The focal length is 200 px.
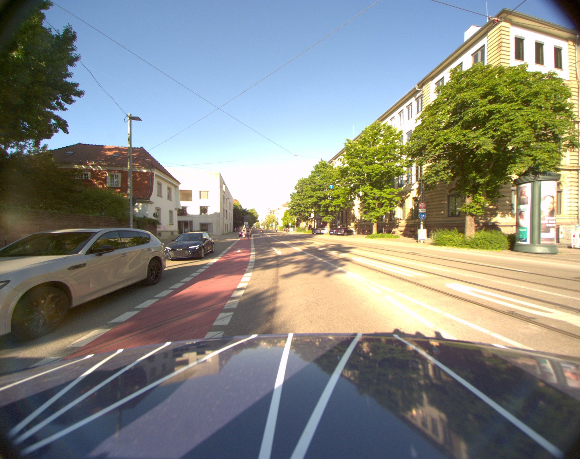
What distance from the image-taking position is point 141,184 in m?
21.3

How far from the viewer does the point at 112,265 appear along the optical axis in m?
4.47

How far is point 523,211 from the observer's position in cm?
1172

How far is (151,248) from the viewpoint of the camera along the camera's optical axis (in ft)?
20.1

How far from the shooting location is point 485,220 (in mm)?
18488

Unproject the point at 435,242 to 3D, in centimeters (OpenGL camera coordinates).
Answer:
(1163, -85, -1643)

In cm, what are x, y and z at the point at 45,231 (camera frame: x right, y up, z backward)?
(-1183, 0, -980)

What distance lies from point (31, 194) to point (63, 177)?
2475 millimetres

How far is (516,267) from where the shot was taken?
8.27m

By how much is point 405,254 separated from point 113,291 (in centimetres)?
1302

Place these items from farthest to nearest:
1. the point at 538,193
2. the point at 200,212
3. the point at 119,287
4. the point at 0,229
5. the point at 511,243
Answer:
the point at 200,212
the point at 511,243
the point at 538,193
the point at 0,229
the point at 119,287

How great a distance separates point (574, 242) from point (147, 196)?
33861mm

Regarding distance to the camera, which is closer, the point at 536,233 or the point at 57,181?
the point at 536,233

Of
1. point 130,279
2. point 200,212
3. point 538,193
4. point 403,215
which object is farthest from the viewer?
point 200,212

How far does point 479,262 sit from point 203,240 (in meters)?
14.0

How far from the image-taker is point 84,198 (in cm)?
1463

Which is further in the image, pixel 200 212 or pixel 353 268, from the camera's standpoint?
pixel 200 212

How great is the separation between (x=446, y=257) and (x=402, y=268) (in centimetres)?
502

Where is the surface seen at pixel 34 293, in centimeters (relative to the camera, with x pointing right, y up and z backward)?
(-378, -90, -300)

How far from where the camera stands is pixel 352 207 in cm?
4353

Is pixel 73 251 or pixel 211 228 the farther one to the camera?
pixel 211 228

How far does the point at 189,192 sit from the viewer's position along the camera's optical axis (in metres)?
46.3

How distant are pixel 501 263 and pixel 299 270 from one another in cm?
914
